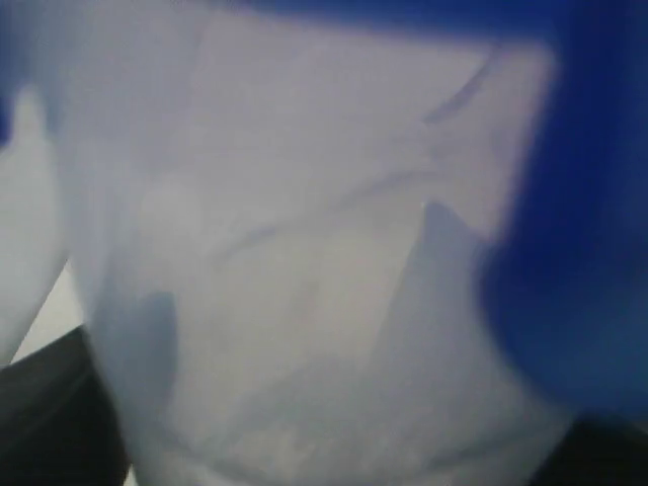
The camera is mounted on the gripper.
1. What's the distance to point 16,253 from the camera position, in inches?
19.6 in
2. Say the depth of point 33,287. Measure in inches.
19.8 in
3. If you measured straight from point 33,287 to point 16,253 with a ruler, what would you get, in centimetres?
3.7 cm
